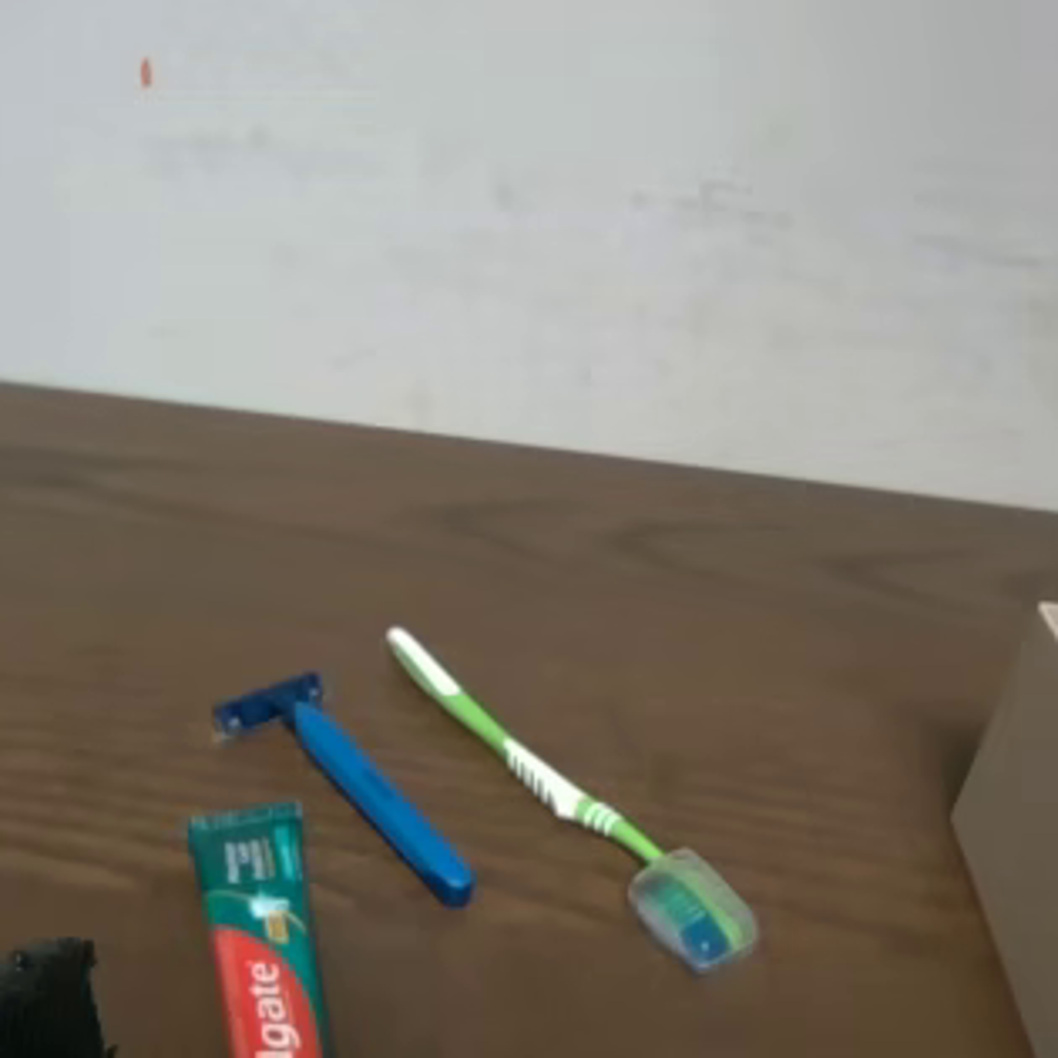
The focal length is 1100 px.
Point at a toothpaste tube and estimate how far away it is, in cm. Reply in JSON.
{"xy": [243, 841], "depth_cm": 31.9}
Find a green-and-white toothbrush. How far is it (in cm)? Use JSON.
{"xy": [693, 908], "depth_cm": 31.8}
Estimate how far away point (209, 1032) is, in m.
0.28
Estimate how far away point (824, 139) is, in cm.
54.0
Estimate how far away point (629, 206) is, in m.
0.55
